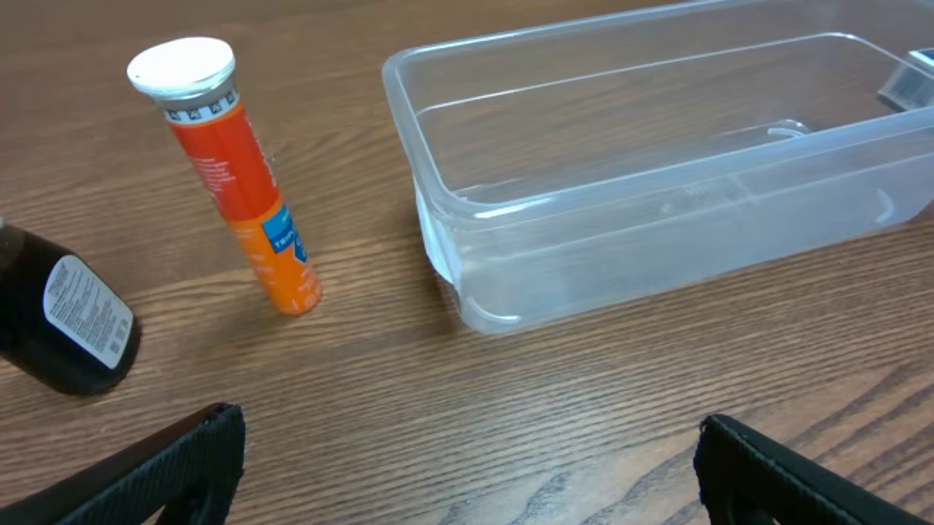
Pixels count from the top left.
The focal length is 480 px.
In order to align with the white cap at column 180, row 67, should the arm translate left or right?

left

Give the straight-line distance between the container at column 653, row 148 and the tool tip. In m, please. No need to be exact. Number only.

0.30

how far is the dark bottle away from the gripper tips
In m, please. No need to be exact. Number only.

0.20

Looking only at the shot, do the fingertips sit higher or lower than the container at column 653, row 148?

lower

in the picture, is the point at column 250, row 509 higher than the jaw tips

no

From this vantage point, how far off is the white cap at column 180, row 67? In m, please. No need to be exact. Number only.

0.16

